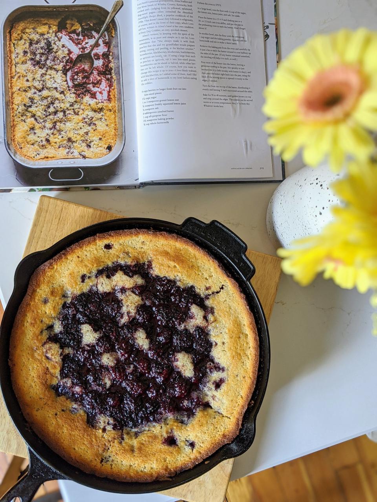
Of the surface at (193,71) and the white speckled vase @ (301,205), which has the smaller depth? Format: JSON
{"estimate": "white speckled vase @ (301,205)"}
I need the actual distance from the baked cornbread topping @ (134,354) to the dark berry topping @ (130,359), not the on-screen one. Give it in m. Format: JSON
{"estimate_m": 0.007}
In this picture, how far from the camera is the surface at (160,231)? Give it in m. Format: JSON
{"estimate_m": 0.675}
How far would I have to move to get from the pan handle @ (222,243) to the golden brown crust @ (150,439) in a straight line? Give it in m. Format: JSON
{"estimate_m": 0.251}
